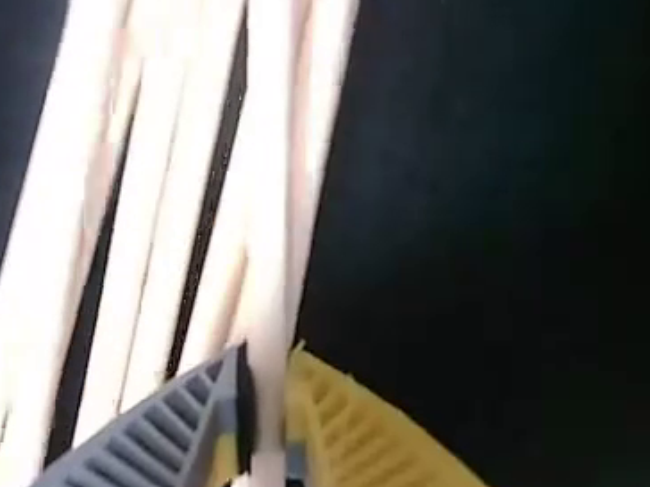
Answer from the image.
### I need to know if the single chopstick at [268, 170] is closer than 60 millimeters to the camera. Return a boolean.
false

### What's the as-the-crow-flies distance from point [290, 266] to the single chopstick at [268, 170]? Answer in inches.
0.6 inches

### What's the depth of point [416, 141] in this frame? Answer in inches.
4.4 inches

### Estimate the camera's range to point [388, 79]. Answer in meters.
0.108 meters

